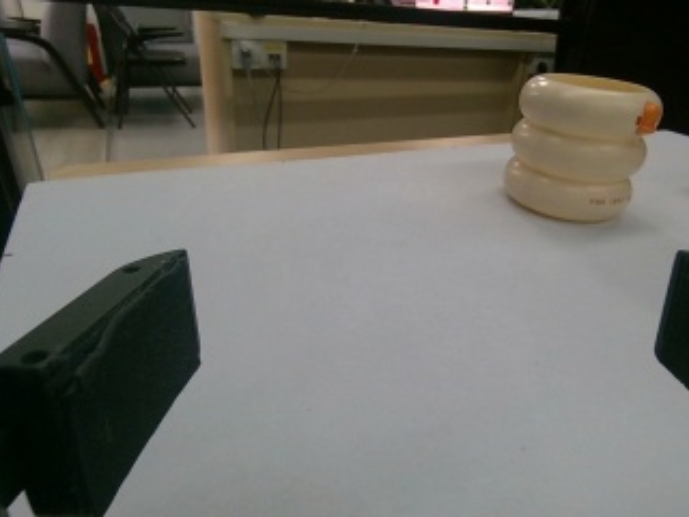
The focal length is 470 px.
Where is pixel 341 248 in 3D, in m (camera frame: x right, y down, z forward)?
(-0.002, -0.006, 0.311)

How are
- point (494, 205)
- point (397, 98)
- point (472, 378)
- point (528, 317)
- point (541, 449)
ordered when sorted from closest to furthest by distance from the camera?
point (541, 449)
point (472, 378)
point (528, 317)
point (494, 205)
point (397, 98)

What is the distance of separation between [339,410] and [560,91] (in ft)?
0.921

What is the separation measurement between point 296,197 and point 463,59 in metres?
1.577

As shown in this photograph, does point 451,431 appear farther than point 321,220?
No

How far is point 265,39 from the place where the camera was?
4.887 ft

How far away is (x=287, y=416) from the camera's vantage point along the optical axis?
0.187m

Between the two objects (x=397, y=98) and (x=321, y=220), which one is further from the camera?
(x=397, y=98)

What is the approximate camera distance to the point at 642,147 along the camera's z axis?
1.099 feet

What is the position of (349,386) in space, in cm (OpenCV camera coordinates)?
(0.3, 5.5, 20.2)

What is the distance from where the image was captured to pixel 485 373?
210 mm

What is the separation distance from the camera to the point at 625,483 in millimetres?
161

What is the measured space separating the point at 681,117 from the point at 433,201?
0.904m

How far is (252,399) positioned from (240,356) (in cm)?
2.8

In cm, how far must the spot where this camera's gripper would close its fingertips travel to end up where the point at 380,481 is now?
9.2

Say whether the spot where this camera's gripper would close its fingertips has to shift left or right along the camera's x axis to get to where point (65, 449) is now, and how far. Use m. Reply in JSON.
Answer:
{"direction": "left", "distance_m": 0.051}

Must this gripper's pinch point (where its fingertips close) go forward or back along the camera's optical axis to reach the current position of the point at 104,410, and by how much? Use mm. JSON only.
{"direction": "back", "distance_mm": 46}

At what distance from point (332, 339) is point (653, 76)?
1163 mm

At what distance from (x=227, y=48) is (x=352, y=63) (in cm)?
41.1

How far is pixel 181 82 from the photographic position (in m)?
3.218

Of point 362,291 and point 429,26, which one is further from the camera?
point 429,26

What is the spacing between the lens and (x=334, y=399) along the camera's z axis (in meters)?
0.195

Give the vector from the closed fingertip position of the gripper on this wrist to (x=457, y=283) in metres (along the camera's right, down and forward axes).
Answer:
(0.051, 0.013, 0.167)

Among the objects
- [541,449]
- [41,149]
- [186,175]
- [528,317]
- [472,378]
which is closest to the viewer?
[541,449]

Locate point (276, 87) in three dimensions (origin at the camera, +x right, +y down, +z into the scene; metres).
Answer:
(-0.223, -0.568, 1.568)

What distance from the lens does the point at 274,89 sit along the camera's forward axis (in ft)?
5.156

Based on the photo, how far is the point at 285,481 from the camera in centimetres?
16.3
